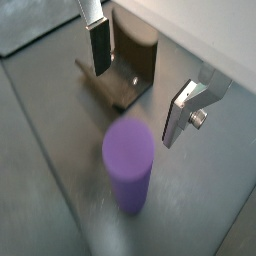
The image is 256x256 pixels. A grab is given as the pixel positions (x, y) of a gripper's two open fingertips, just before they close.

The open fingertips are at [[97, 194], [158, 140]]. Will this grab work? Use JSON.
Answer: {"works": true}

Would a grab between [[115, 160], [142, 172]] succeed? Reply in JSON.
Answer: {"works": false, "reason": "too_narrow"}

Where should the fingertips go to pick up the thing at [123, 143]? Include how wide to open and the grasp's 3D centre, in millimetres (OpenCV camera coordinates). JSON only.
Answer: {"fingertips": [[96, 166], [161, 161]], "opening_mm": 72, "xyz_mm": [4, 30, 172]}

